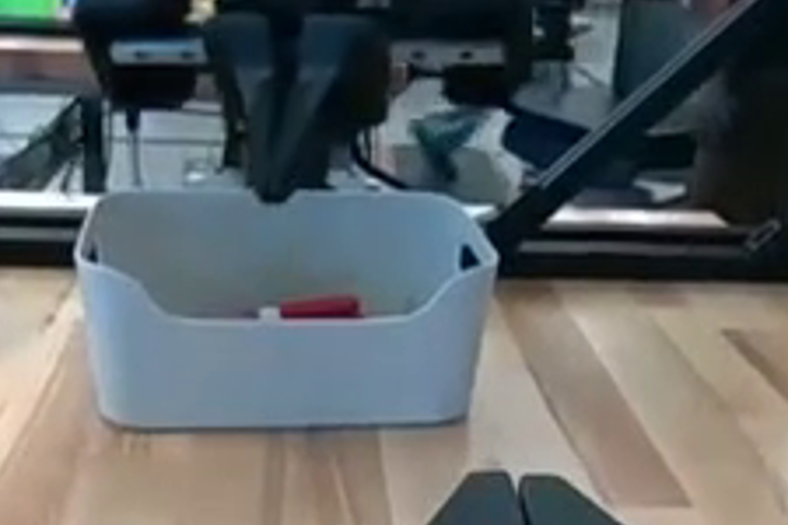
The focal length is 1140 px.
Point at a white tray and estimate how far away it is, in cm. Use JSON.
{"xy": [197, 257], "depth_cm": 63.7}
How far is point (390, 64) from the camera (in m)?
0.475
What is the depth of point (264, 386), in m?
0.526
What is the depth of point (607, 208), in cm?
83.4
